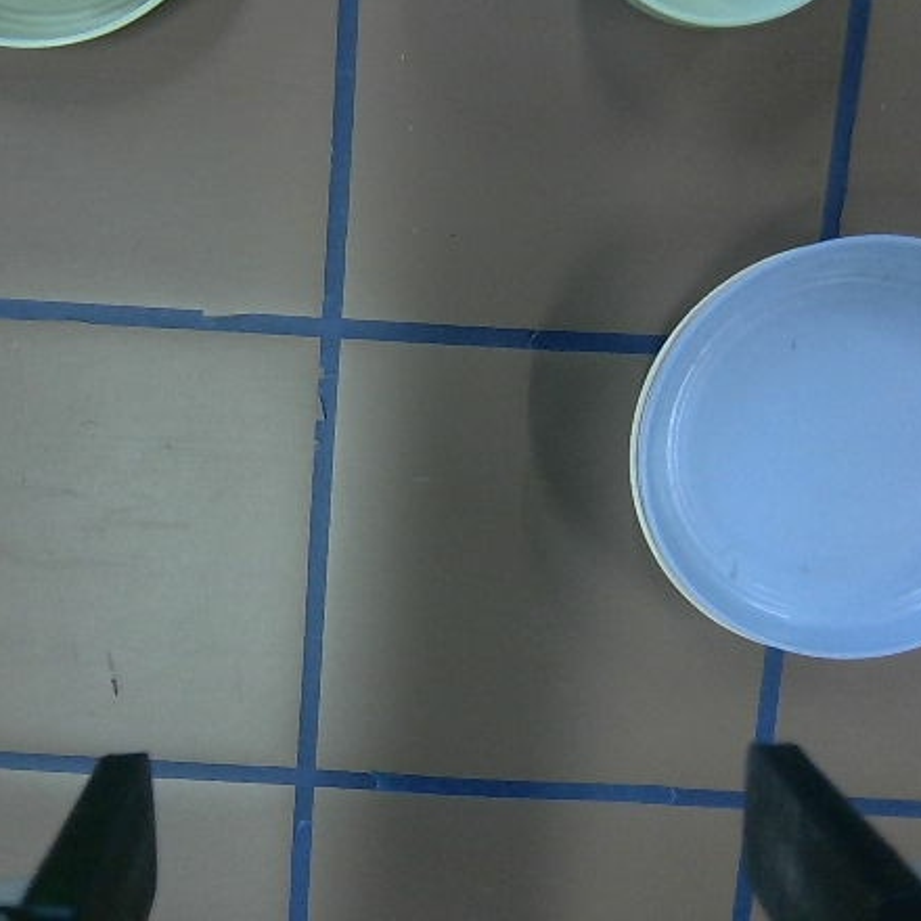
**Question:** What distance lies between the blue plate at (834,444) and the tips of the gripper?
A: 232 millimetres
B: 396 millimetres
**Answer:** B

